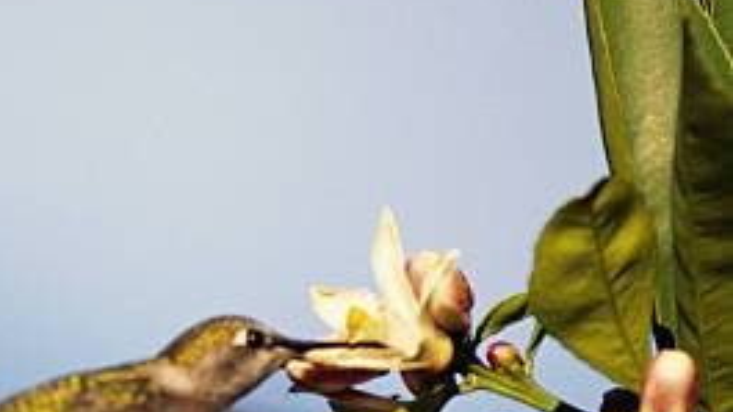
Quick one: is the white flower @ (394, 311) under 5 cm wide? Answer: Yep
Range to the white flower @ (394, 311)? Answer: Roughly 0.501 m.
